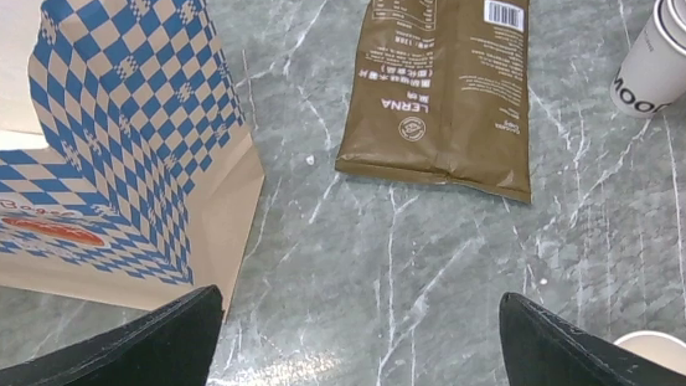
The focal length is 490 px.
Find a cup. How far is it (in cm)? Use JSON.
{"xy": [665, 350], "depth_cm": 34.3}
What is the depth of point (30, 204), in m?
0.217
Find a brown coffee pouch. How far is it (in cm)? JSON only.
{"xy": [438, 108], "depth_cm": 48.9}
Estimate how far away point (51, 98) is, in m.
0.199
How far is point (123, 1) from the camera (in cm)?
23.1
